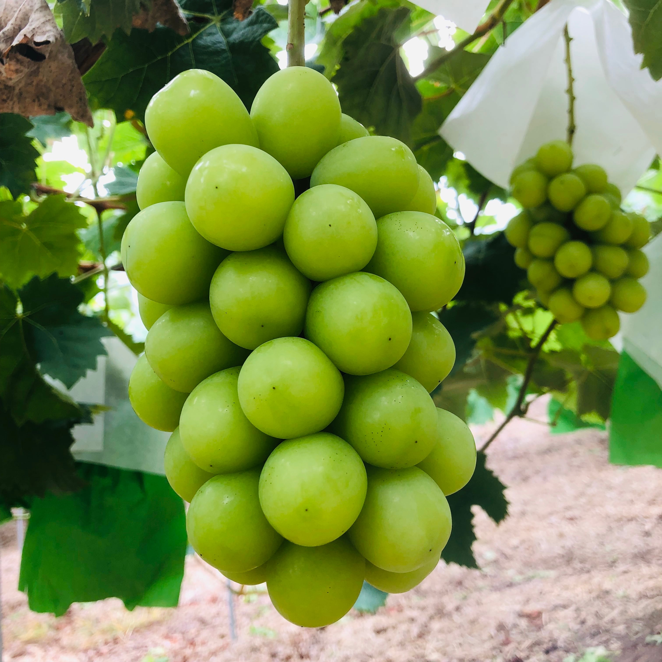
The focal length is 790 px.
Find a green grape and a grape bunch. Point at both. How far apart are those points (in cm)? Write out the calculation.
Green grape: at (312, 489), depth ~ 22.7 cm
Grape bunch: at (296, 341), depth ~ 23.8 cm
Offset in the image plane ~ 4.3 cm
Depth offset = 23.8 - 22.7 = 1.1 cm
Total distance = sqrt(offset in the image plane**2 + depth offset**2) = sqrt(4.3**2 + 1.1**2) = 4.4 cm
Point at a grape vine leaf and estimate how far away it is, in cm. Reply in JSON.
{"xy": [464, 517], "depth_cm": 43.5}
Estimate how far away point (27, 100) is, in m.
0.307
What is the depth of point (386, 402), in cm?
24.1
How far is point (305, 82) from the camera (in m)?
0.254
